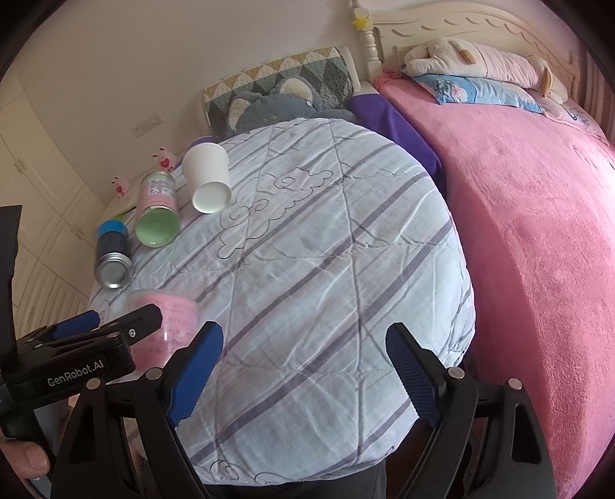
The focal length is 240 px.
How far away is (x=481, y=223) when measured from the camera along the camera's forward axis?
0.37m

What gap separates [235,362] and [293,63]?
109.4 centimetres

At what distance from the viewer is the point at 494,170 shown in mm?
379

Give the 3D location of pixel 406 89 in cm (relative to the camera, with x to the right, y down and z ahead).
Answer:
(42.4, -71.7, 71.3)

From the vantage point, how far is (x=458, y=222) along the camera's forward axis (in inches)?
17.78

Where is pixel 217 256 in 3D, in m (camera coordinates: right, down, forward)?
(-0.090, -0.007, 0.239)

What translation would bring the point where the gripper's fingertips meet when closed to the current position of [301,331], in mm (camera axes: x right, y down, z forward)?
(-2, 13, 38)

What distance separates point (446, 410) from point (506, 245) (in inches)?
16.17

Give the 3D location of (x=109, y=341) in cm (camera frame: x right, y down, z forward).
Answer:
(-9.5, 3.9, 8.3)

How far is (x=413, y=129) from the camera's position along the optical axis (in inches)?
20.71

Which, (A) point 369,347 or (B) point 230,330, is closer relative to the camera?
(A) point 369,347

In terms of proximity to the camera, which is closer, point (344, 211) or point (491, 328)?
point (344, 211)

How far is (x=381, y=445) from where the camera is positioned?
0.383 feet

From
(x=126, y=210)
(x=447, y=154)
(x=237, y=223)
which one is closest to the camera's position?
(x=237, y=223)

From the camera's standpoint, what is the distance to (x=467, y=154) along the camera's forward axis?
16.98 inches

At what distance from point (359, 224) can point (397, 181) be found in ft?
0.24

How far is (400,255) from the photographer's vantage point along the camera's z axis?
0.584ft

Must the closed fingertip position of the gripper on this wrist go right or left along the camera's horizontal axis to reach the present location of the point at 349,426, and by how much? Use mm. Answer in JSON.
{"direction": "right", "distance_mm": 28}

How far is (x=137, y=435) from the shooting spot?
145 mm

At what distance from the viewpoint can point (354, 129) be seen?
31.5cm

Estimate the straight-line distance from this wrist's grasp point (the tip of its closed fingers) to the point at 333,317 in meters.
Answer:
0.04

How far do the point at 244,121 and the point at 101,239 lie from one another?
2.484ft

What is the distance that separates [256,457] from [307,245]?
0.588 feet

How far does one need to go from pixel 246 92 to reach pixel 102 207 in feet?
5.54

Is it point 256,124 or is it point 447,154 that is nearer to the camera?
point 447,154

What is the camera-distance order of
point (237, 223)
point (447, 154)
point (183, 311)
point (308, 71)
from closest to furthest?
point (183, 311) → point (237, 223) → point (447, 154) → point (308, 71)

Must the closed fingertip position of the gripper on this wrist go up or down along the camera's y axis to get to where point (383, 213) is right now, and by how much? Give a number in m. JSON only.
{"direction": "up", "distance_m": 0.082}
